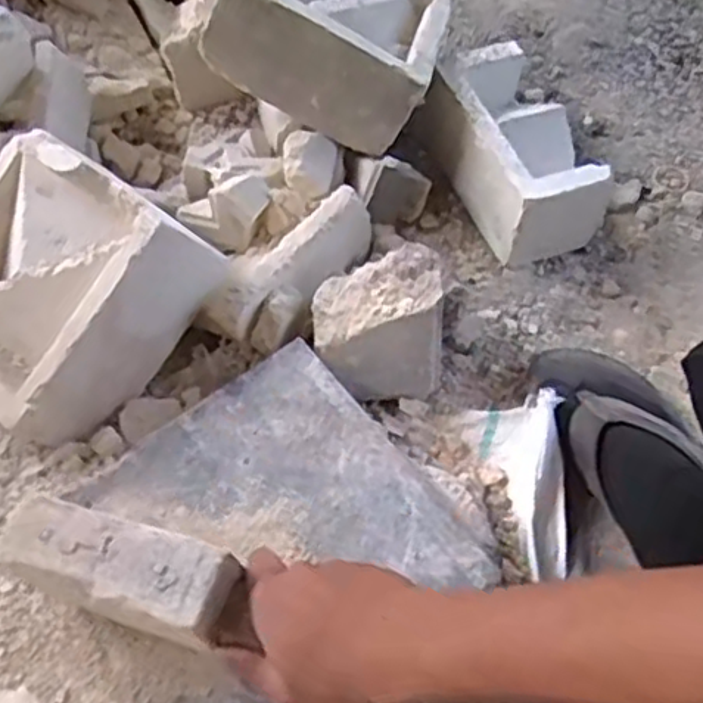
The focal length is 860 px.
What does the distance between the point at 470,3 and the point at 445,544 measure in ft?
2.249

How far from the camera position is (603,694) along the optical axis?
341 mm

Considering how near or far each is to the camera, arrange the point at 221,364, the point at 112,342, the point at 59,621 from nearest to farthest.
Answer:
1. the point at 59,621
2. the point at 112,342
3. the point at 221,364

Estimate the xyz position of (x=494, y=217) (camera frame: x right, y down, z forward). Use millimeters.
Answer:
(139, -131, 826)

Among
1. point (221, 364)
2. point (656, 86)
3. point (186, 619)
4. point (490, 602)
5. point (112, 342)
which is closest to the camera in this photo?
point (490, 602)

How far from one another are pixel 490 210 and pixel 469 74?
0.458ft

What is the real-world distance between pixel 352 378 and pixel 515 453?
0.147 m

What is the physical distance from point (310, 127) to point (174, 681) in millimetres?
504

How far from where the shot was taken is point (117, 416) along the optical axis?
712 mm

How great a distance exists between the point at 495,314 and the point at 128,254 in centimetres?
33.9

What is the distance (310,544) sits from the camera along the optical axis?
0.612 meters

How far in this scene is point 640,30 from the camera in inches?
40.07

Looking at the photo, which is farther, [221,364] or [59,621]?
[221,364]

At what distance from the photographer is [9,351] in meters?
0.730

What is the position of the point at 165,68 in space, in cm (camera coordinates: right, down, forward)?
(-20.7, -31.7, 96.0)

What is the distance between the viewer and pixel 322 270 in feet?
2.512

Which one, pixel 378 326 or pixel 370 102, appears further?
pixel 370 102

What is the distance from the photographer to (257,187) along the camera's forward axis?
0.789 metres

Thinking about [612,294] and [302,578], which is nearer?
[302,578]

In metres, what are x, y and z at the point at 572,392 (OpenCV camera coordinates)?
(0.184, 0.034, 0.709)

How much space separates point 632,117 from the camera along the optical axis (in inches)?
36.36

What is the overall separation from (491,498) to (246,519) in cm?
20.2

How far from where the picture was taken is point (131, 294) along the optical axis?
2.186 ft
